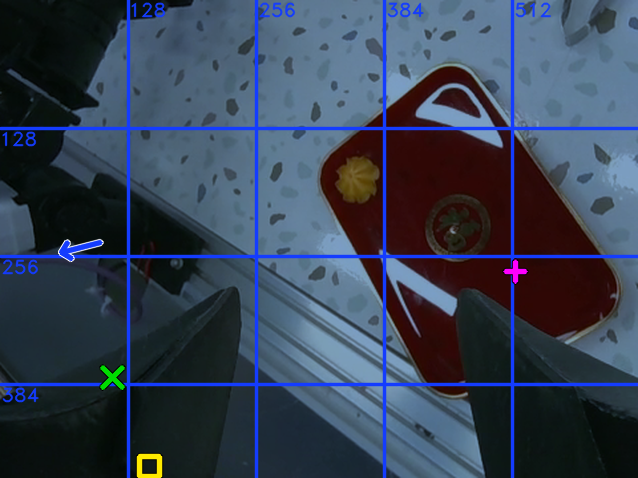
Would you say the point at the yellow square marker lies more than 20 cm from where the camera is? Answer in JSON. {"answer": false}
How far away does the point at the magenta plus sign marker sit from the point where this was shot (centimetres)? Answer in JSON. {"answer_cm": 39.7}
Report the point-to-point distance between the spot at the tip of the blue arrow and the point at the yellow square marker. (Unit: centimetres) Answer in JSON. {"answer_cm": 68.1}
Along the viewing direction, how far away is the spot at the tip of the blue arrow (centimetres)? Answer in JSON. {"answer_cm": 69.5}
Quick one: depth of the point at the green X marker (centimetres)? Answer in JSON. {"answer_cm": 8.6}
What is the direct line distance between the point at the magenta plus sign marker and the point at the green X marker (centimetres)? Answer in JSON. {"answer_cm": 36.3}
